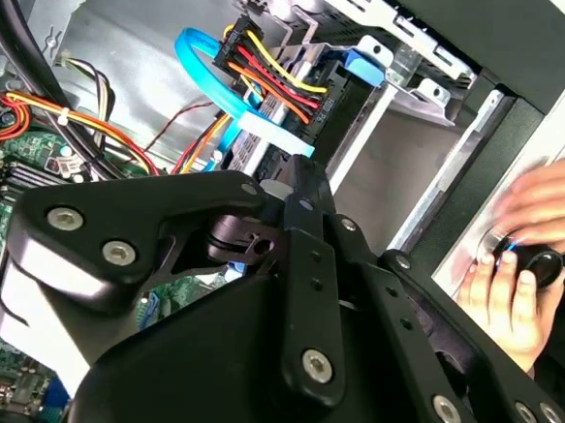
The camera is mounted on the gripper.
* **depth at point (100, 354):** 6.5cm
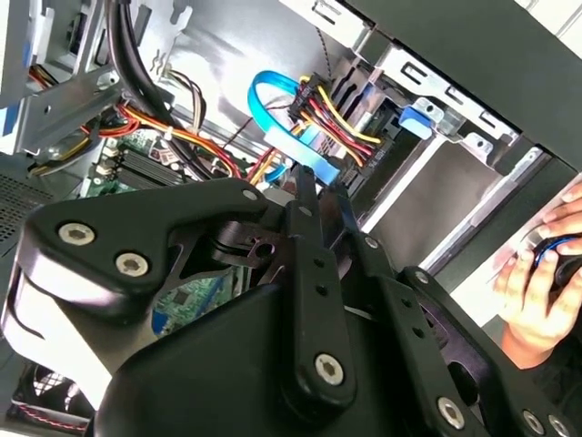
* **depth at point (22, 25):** 13.8cm
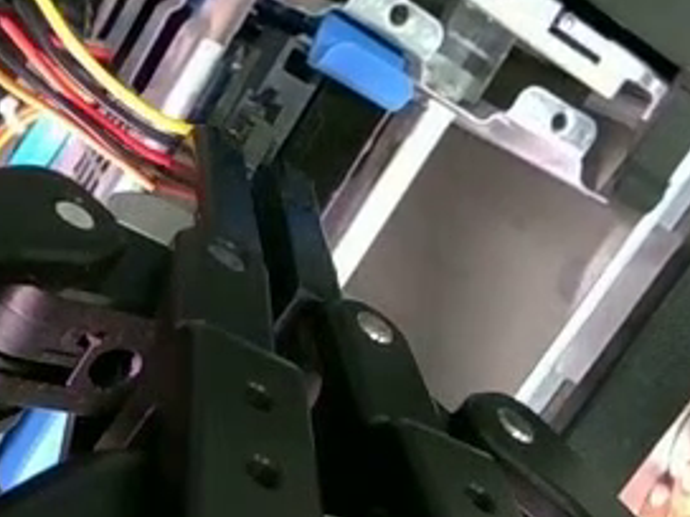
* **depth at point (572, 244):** 21.9cm
